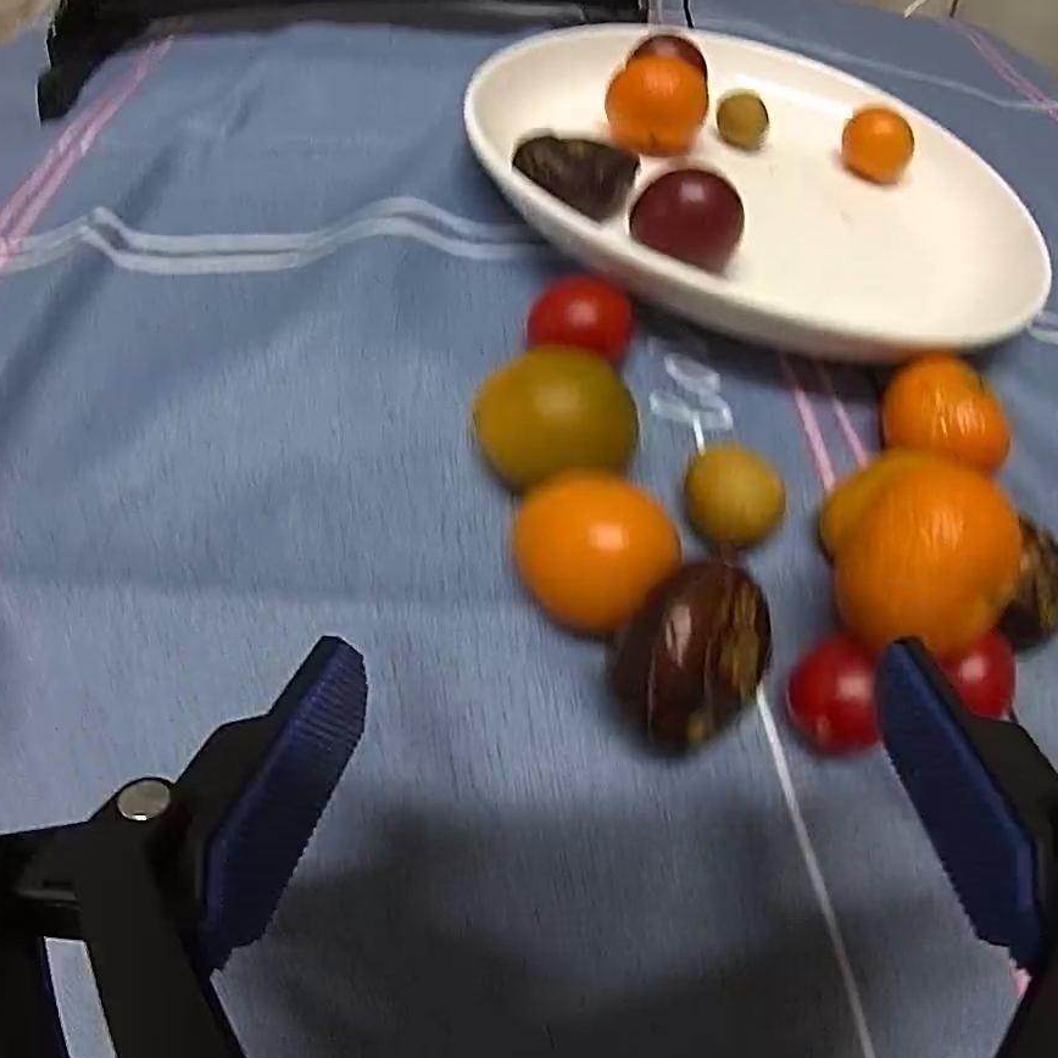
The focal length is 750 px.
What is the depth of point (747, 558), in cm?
19.6
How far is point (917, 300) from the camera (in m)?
0.284
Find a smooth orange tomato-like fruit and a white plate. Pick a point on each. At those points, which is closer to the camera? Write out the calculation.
Smooth orange tomato-like fruit: pixel (599, 544), depth ~ 15.6 cm
White plate: pixel (842, 268), depth ~ 28.6 cm
Comparison: 15.6 < 28.6
Closer to the camera: smooth orange tomato-like fruit
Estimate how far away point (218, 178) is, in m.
0.268
